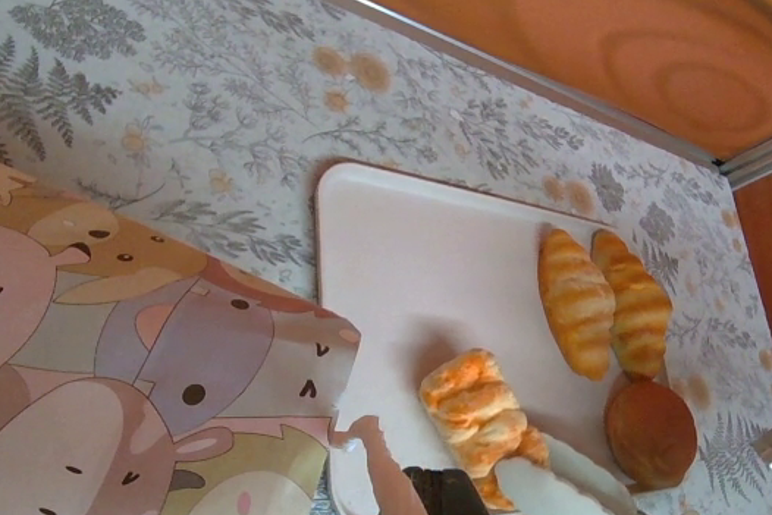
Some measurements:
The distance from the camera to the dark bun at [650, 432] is 49.1cm.
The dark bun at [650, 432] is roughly 8.3cm across.
